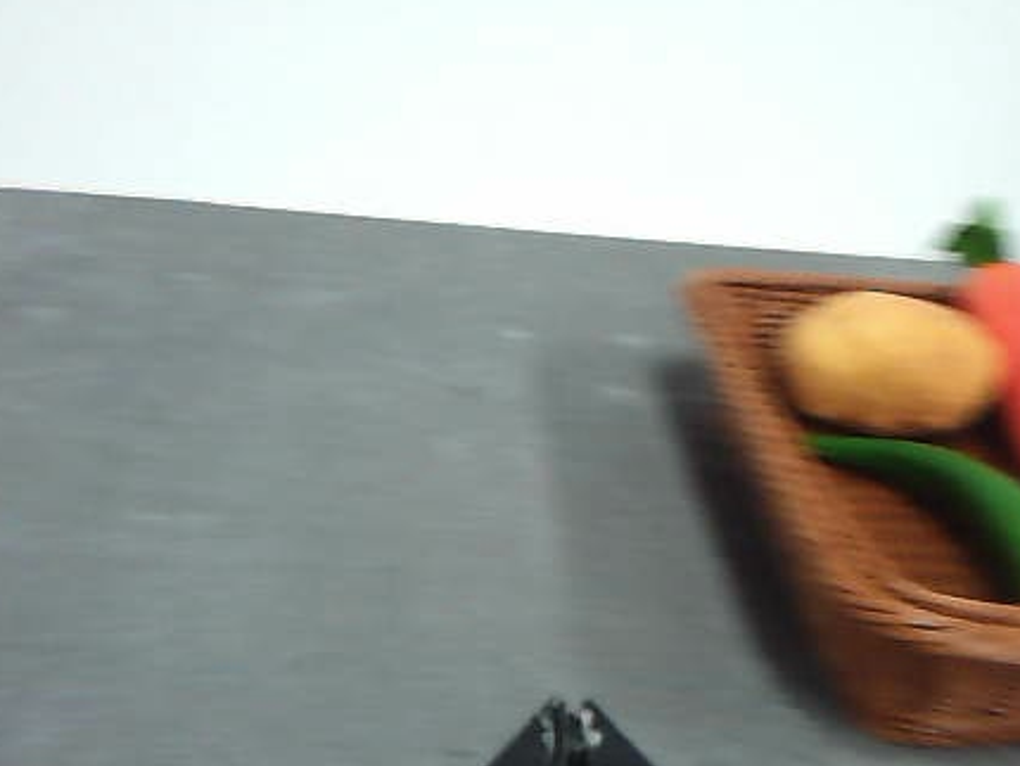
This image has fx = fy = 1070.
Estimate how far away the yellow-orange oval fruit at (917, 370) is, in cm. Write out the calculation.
Physical size ≈ 9.8 cm
Endpoints: (774, 342), (1000, 387)
Size in the image = sqrt((1000 - 774)^2 + (387 - 342)^2) = 230 px
Depth = focal length * physical size / size in the image = 1070 * 9.8 / 230 = 45.6 cm
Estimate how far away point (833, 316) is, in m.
0.467
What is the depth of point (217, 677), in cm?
31.1
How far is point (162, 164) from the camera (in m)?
0.681
